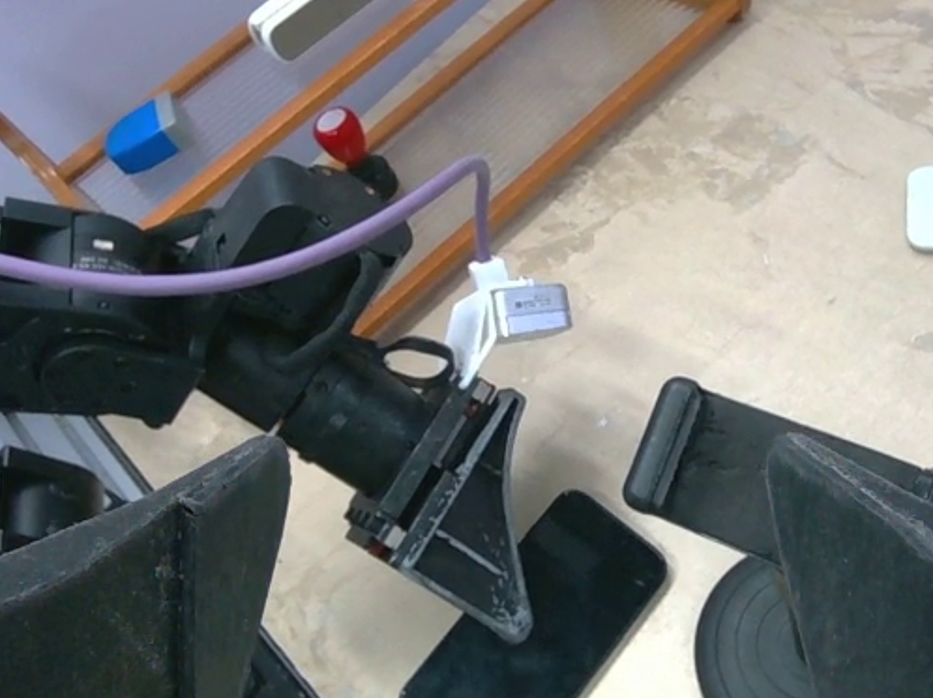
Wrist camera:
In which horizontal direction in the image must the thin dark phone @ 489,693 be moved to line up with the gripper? right
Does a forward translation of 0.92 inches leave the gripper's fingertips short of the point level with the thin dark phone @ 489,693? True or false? true
